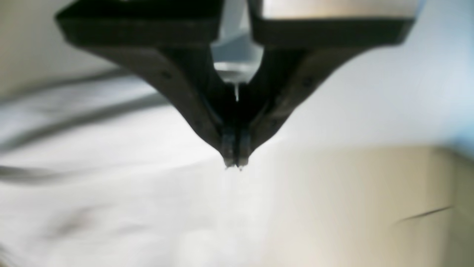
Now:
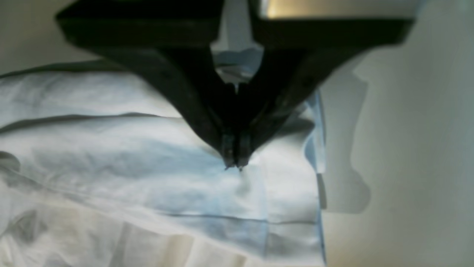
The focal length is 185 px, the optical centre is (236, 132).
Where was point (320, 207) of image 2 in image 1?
hidden
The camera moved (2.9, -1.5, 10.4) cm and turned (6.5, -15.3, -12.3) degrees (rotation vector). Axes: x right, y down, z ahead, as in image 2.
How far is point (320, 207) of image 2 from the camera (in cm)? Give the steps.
In image 1: hidden, so can't triangulate
Depth ≈ 13.1 cm
